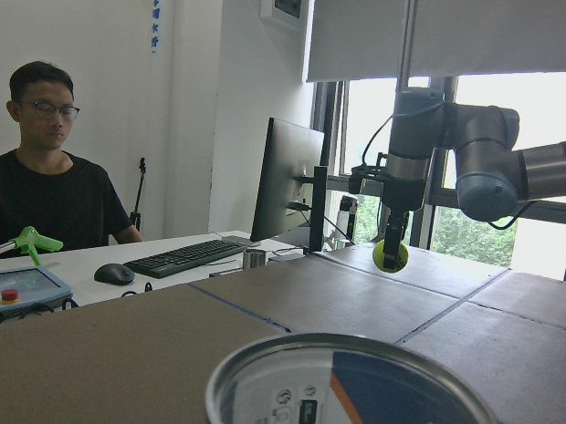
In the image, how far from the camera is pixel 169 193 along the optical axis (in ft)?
8.670

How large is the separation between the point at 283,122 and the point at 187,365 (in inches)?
28.61

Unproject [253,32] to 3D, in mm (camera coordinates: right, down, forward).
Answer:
(-176, -1065, 2520)

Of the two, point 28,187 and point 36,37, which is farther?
point 36,37

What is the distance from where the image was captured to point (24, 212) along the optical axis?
4.381ft

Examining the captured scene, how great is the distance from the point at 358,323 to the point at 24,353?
0.480 m

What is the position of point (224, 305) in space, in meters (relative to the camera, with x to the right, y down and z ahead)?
(-0.101, 0.160, 0.731)

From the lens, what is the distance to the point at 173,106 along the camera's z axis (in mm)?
2556

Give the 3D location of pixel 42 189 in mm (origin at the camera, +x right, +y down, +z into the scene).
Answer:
(-782, -74, 1383)

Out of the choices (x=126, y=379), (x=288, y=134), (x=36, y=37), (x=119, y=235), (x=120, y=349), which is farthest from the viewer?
(x=36, y=37)

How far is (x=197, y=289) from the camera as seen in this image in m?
0.797

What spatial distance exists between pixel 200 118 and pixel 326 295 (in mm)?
1854

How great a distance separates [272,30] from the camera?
2.649 metres

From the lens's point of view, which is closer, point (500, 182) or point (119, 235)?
point (500, 182)

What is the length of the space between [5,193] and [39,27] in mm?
1390

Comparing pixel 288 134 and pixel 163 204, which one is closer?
pixel 288 134

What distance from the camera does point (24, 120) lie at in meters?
1.310

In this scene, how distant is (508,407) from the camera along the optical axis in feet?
1.613

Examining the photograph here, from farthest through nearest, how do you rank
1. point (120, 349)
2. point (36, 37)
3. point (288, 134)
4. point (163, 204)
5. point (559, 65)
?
point (163, 204), point (36, 37), point (559, 65), point (288, 134), point (120, 349)

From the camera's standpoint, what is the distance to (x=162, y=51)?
2464 millimetres

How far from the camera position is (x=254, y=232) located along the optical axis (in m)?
1.079

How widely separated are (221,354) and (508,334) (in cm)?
48.6

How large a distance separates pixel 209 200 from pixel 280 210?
4.330ft
